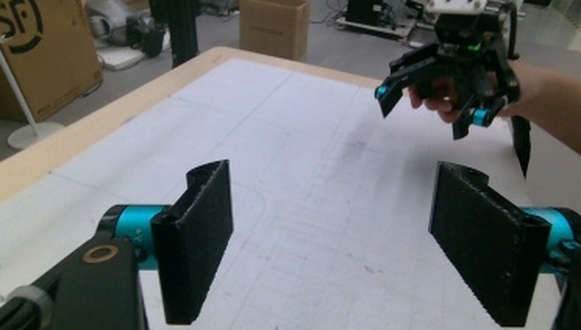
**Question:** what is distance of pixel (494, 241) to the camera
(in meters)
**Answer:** 0.074 m.

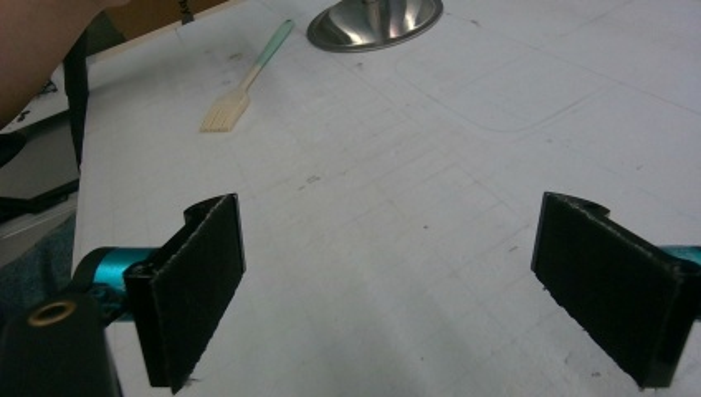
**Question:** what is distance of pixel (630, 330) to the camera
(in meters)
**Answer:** 0.062 m.

